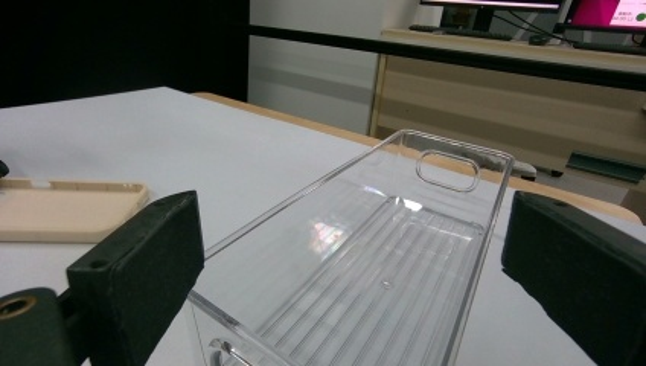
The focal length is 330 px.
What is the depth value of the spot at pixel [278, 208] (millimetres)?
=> 173 millimetres
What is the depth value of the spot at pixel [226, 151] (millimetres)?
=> 418 millimetres
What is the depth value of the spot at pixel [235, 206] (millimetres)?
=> 304 millimetres
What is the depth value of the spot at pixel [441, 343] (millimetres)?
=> 188 millimetres
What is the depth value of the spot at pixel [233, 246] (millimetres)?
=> 154 millimetres
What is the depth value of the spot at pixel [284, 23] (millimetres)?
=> 1619 millimetres
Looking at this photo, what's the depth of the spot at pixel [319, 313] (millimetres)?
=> 201 millimetres
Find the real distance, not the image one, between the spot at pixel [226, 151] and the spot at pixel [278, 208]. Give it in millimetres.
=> 268 millimetres
